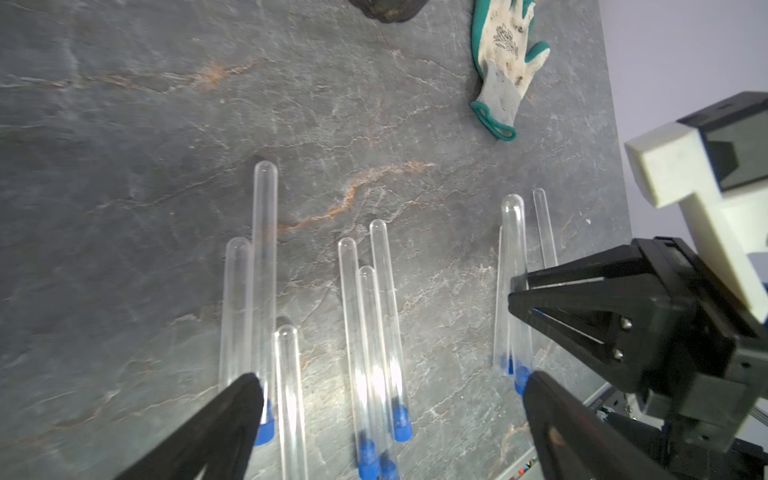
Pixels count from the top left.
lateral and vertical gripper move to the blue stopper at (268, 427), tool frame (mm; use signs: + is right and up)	(-70, -76)
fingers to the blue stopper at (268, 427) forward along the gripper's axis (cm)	3.1
